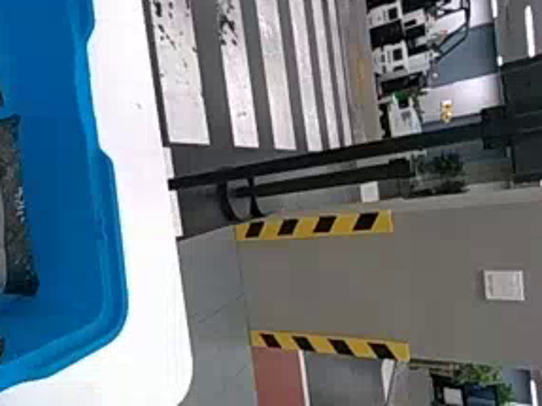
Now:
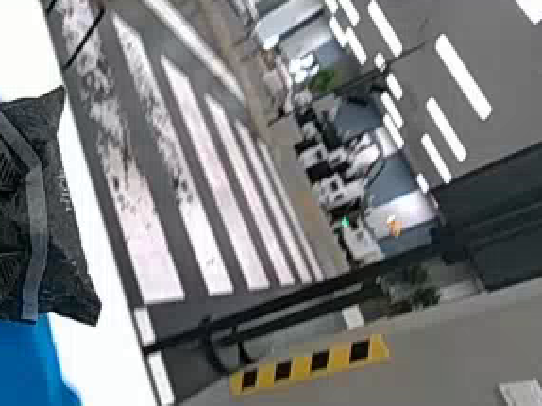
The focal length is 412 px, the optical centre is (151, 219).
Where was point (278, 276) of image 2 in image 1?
[307, 140]
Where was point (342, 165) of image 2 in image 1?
[416, 30]
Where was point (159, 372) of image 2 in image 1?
[175, 207]
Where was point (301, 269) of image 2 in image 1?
[332, 136]
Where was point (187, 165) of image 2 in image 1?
[240, 2]
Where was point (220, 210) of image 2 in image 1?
[264, 60]
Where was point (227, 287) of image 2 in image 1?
[253, 141]
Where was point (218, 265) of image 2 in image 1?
[249, 118]
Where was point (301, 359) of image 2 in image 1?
[307, 220]
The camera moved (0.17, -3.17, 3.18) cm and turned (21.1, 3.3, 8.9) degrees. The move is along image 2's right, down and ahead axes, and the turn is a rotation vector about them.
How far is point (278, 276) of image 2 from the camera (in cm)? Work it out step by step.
Match in image 1: (307, 140)
Lens distortion: small
With the camera's turn undone = (307, 140) rotated by (-21.1, -3.3, -8.9) degrees = (277, 272)
Shift in y = 272 - 276 = -4 px, too small to triangulate
Estimated depth ≈ 389.4 cm
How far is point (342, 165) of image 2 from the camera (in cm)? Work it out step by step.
Match in image 1: (416, 30)
Lens distortion: small
With the camera's turn undone = (416, 30) rotated by (-21.1, -3.3, -8.9) degrees = (342, 165)
Shift in x = 342 - 342 = 0 px, too small to triangulate
Estimated depth ≈ 737.5 cm
